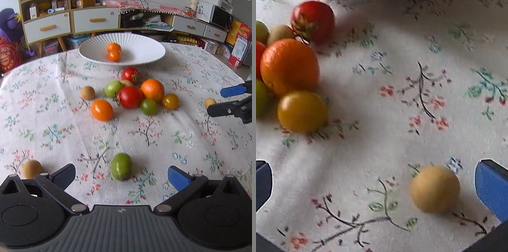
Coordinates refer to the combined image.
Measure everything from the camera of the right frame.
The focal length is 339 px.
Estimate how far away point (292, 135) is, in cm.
21.8
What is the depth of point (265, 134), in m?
0.222
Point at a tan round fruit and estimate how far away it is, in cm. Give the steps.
Pixel: (435, 189)
Endpoints: (409, 189), (460, 189)
Apparent span = 460 - 409 = 51 px
Physical span ~ 2.7 cm
Depth = focal length * physical span / apparent span = 339 * 2.7 / 51 = 17.9 cm
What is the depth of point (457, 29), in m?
0.277
